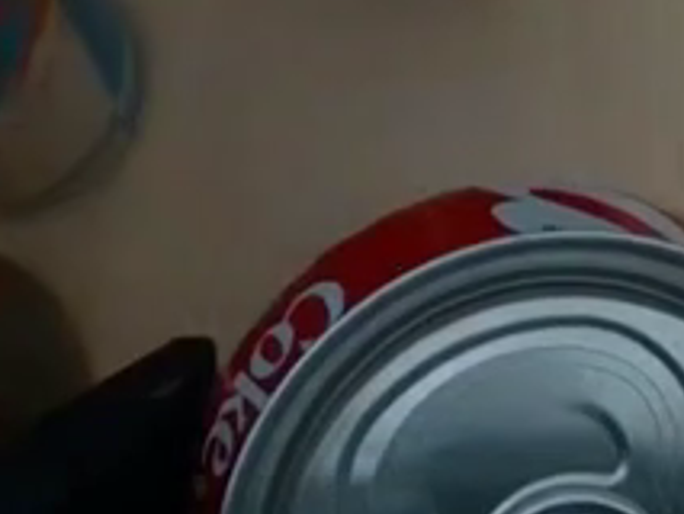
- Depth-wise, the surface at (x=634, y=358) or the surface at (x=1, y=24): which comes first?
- the surface at (x=634, y=358)
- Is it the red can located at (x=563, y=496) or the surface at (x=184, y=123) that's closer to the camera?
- the red can located at (x=563, y=496)
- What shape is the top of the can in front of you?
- The top of the can is round.
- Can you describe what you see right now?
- I see the metal top of a red Coke can close up on a plain, dull beige surface, with a dark object beside it and a blurry, partly blue, rounded item in the upper left corner.
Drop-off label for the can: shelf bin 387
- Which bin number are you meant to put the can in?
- The can should go in shelf bin 387.
